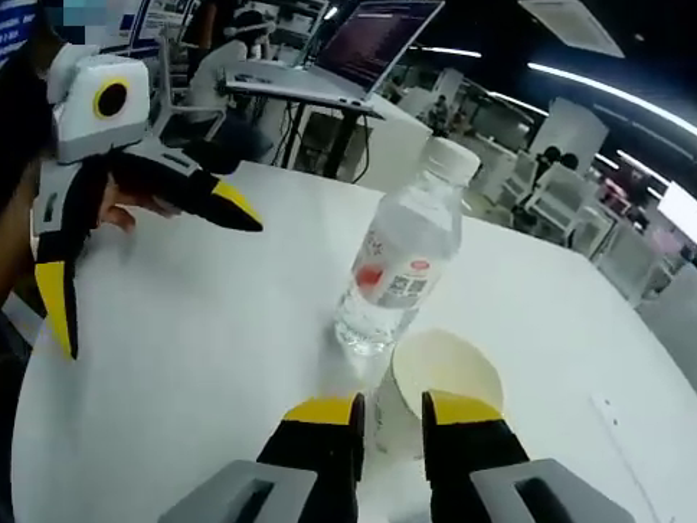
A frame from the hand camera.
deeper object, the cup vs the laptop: the laptop
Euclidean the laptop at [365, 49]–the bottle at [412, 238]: 51.6 centimeters
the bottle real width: 5.4 centimeters
